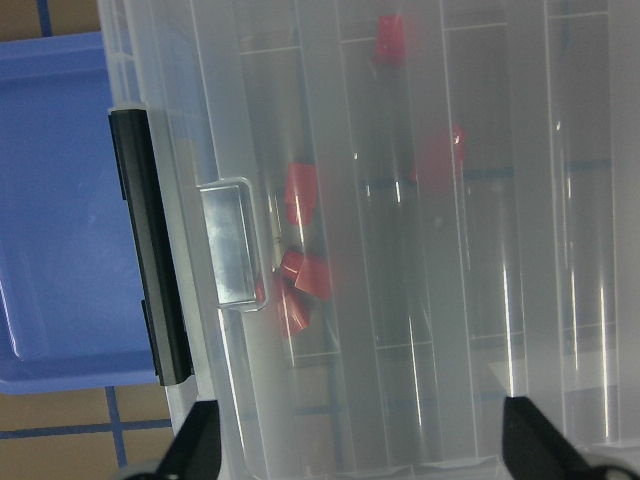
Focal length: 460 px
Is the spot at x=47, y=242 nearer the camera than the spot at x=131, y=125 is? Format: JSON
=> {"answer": false}
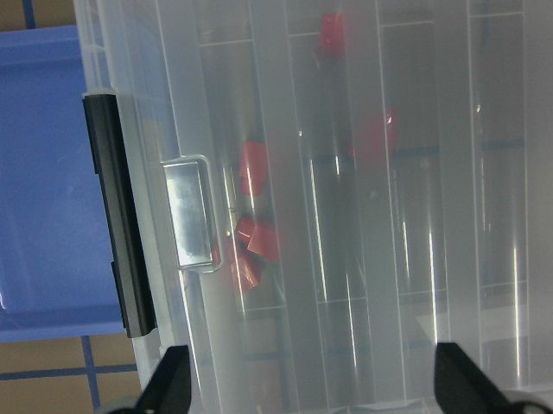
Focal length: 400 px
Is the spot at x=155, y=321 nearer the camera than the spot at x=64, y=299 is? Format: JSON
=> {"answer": true}
